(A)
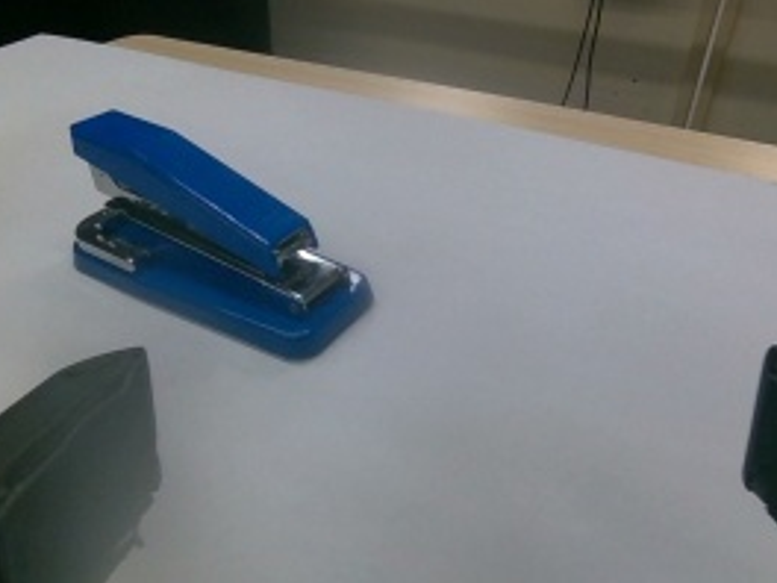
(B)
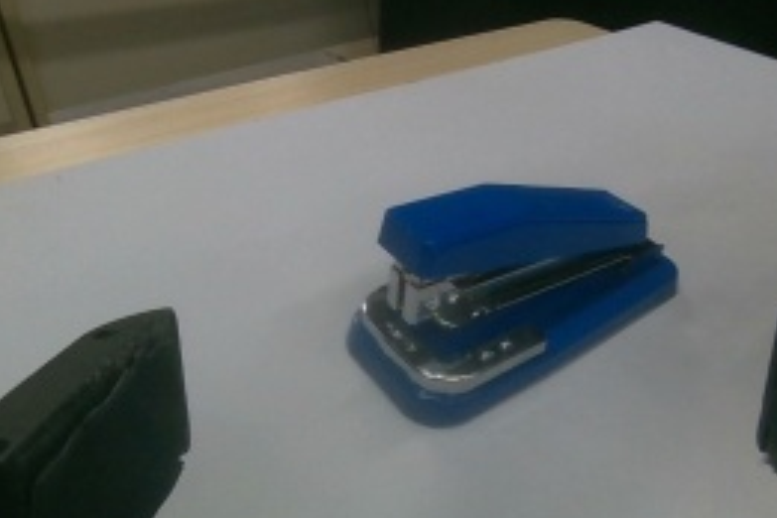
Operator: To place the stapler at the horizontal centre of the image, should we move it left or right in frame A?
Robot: Right.
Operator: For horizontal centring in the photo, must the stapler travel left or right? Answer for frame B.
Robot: Left.
